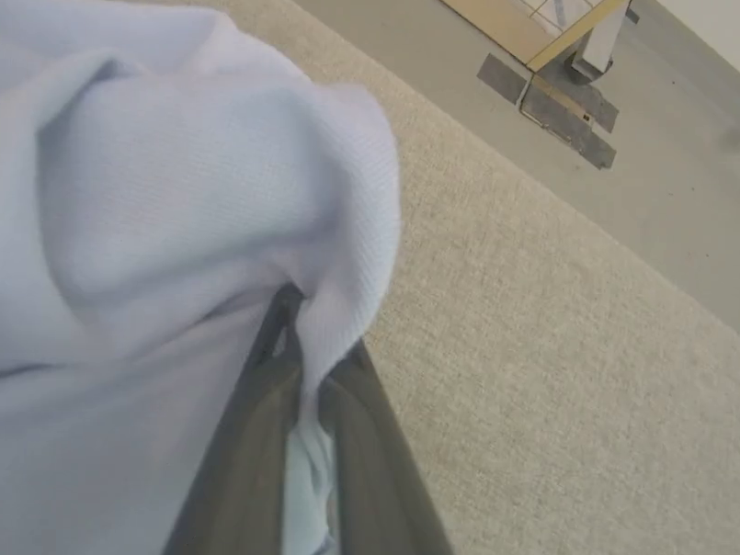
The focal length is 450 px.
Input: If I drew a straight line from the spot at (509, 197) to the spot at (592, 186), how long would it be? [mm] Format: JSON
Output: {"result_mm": 579}
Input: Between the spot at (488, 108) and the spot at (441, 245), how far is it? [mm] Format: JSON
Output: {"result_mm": 551}
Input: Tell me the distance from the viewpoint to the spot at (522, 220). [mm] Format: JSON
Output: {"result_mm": 216}
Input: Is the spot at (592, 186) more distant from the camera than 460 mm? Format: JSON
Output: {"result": true}
